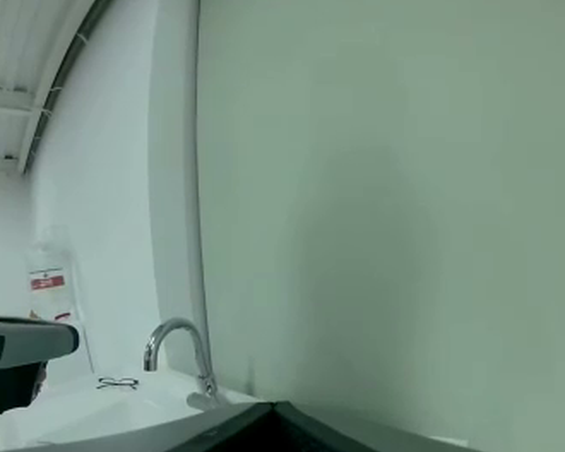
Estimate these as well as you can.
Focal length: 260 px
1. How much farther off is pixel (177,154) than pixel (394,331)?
329mm
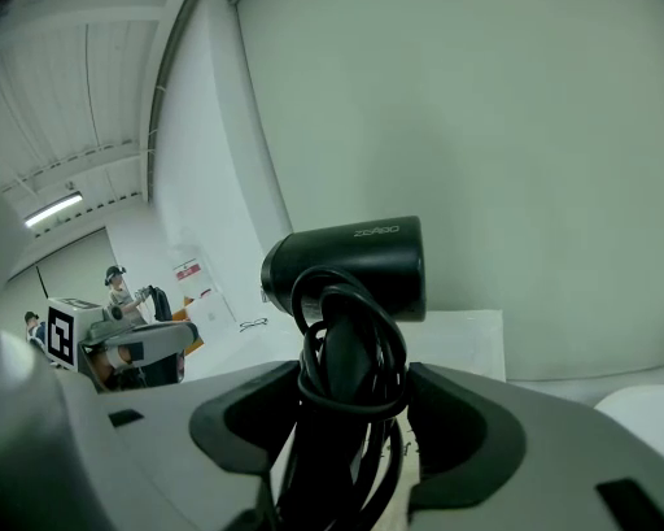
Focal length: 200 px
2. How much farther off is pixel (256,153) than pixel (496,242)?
375mm
